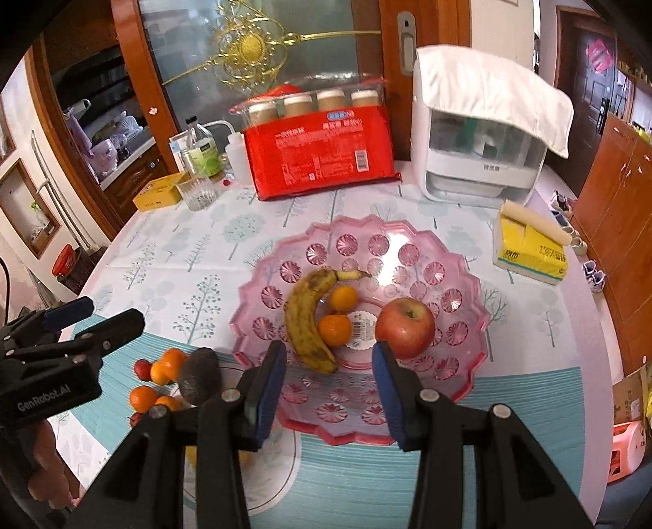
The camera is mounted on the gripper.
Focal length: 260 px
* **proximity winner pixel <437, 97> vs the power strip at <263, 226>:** not found
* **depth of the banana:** 0.271 meters
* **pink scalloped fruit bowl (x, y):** <456, 365>
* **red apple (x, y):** <405, 327>
